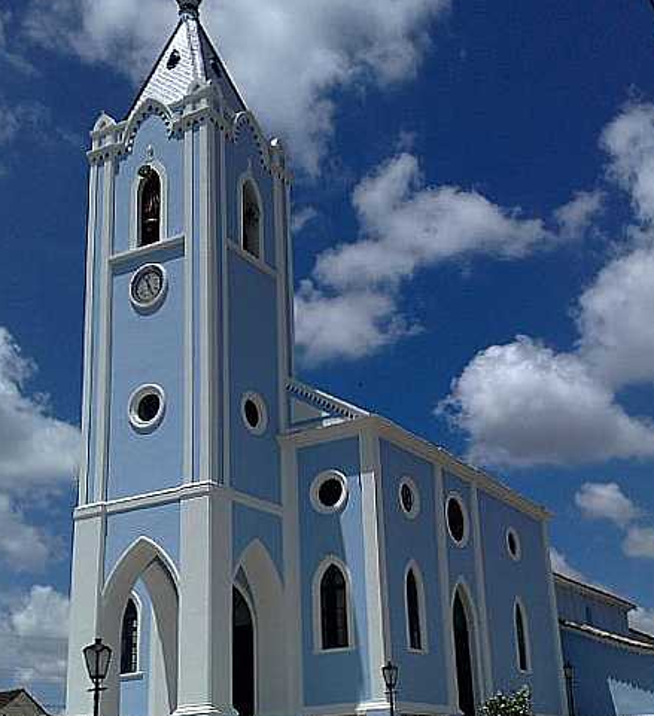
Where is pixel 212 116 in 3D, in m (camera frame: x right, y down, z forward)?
(-2.67, -5.61, 25.65)

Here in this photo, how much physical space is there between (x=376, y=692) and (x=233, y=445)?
5871 mm

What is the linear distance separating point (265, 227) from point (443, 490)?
7838mm

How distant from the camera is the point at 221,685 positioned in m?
21.0

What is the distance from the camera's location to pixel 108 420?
24.8 m

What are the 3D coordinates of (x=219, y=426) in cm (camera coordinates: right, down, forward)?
(-225, 144, 2304)

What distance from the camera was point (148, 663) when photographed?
24.9 m

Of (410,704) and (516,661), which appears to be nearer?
(410,704)

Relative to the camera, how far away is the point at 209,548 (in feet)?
70.7

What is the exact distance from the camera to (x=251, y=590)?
24.0 metres

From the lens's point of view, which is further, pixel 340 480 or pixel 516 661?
pixel 516 661

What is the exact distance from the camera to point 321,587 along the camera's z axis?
76.7 ft

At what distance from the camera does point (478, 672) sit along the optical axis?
1035 inches

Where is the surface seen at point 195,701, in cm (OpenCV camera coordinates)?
(-247, 647, 2065)

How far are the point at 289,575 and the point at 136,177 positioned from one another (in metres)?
10.3

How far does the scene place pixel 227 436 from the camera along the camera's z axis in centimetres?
2310

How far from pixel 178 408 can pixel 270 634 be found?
5.22m

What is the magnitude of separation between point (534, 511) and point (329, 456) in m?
10.4

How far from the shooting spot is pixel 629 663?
3183cm

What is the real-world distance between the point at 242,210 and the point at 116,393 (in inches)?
212

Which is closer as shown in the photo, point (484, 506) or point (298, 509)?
point (298, 509)
